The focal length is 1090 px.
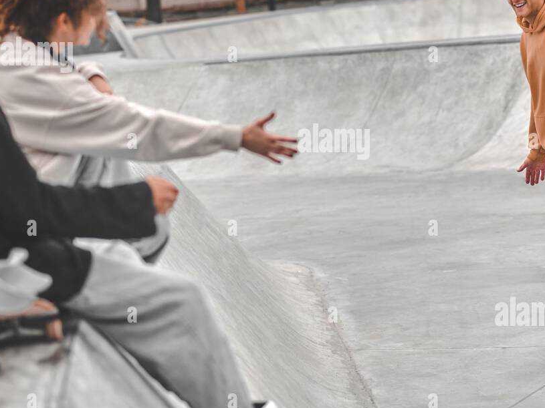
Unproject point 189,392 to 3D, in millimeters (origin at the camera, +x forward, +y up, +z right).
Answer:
(2863, -488, -214)

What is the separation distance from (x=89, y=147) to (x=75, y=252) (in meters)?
0.30

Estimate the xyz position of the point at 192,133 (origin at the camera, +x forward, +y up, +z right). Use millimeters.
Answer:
(2801, 181, -204)

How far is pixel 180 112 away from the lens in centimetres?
1381

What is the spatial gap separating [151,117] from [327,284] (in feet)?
15.3

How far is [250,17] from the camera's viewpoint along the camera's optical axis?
23.6 metres

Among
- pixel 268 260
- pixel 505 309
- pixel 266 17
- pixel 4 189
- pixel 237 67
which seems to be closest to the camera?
pixel 4 189

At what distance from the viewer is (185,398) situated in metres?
2.88

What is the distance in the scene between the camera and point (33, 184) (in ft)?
8.57

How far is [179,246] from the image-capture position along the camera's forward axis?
5102 millimetres

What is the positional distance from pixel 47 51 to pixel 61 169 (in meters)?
0.32

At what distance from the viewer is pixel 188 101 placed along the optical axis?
551 inches

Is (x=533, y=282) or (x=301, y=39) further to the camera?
(x=301, y=39)

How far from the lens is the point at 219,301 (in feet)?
15.4

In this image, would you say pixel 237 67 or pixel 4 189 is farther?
pixel 237 67

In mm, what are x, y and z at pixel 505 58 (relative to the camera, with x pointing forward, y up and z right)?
(12659, 1709, 2734)

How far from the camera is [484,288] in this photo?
264 inches

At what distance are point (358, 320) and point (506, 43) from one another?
727 cm

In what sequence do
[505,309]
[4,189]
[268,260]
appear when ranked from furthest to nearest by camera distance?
[268,260]
[505,309]
[4,189]

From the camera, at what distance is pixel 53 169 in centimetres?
293

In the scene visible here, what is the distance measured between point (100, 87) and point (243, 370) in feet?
3.65

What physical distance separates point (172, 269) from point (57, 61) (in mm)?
1532
